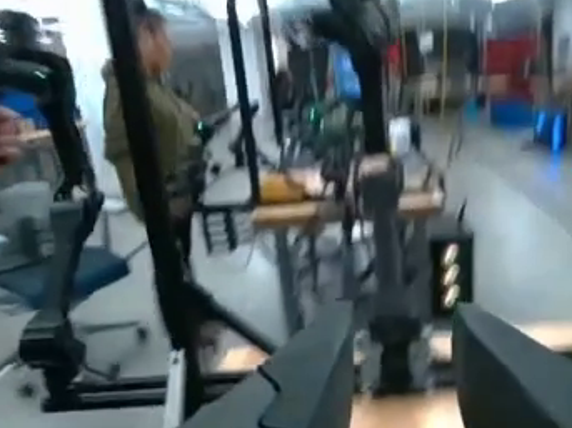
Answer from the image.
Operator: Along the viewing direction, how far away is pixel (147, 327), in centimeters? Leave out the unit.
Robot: 314.7
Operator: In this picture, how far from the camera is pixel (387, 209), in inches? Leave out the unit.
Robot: 37.3
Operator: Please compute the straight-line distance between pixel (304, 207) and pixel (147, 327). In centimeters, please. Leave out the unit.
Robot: 144.4
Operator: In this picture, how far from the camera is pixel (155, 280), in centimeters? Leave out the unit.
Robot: 93.7
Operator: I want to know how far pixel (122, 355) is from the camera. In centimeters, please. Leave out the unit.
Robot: 289.1
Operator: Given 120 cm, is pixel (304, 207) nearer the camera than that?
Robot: no
